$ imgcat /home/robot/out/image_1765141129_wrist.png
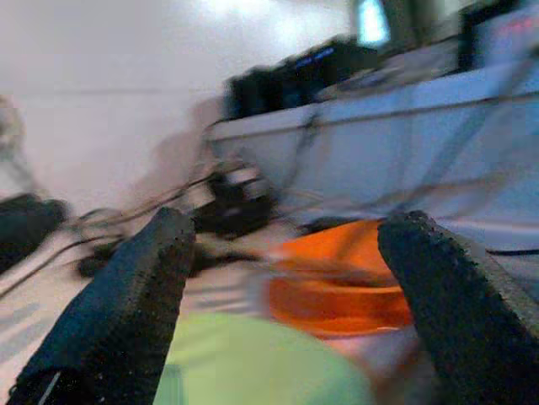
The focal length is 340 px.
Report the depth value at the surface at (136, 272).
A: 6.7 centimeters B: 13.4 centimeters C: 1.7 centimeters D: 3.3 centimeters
A
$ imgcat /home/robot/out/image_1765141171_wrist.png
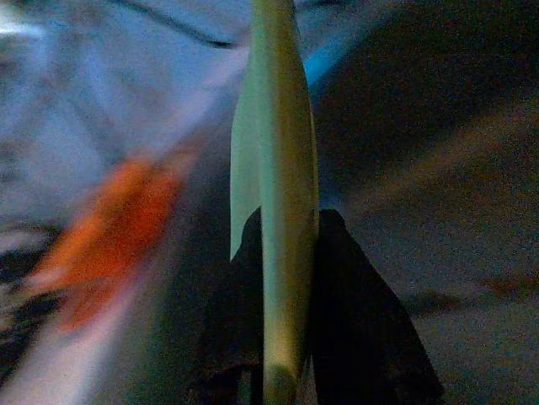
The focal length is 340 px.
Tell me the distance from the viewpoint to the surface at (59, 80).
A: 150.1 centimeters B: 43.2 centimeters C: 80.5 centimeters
B
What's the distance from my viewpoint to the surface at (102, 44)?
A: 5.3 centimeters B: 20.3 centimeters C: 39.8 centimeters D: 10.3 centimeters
C
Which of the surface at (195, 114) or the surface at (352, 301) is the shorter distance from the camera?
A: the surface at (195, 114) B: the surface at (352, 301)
B
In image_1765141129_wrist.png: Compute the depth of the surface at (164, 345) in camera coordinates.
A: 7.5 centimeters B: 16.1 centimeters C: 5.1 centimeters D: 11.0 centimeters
A
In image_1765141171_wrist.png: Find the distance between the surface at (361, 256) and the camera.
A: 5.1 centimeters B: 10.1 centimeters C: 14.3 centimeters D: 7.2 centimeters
D
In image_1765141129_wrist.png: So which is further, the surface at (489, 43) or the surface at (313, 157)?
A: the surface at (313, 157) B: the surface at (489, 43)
A
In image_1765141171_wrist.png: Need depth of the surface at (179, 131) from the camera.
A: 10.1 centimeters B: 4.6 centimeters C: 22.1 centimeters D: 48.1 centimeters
D
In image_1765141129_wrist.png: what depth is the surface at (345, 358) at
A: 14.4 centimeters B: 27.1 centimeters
B
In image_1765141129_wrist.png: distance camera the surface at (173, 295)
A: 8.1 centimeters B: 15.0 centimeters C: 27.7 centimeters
A
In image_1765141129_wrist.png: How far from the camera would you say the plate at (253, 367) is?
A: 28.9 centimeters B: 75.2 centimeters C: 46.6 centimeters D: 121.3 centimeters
A
